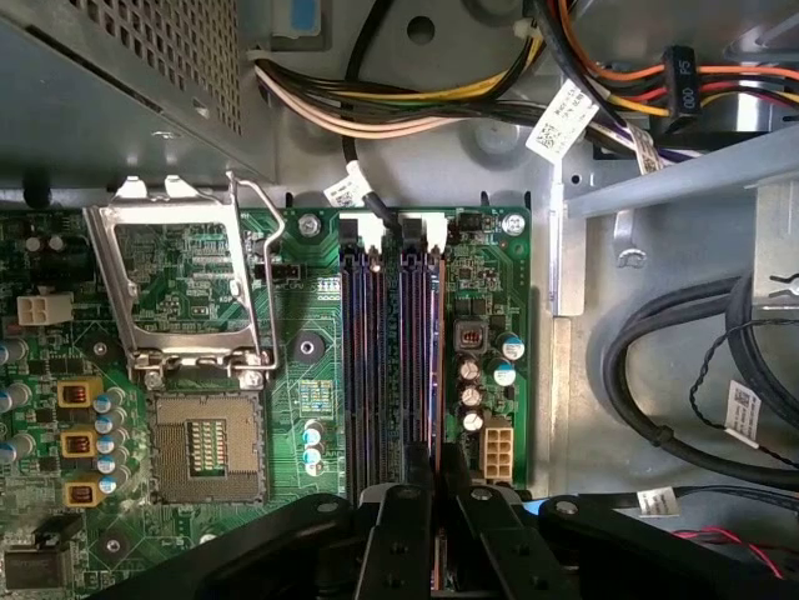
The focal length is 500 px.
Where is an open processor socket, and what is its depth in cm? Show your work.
Location: (206, 443)
Endpoints: (154, 449), (263, 446)
Size in pixels = sqrt((263 - 154)**2 + (449 - 446)**2) = 109 px
Real size ~ 4.0 cm
Depth = focal length * real size / size in pixels = 500 * 4.0 / 109 = 18.3 cm
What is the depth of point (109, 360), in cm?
17.8
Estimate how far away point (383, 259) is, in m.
0.169
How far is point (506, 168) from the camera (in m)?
0.184
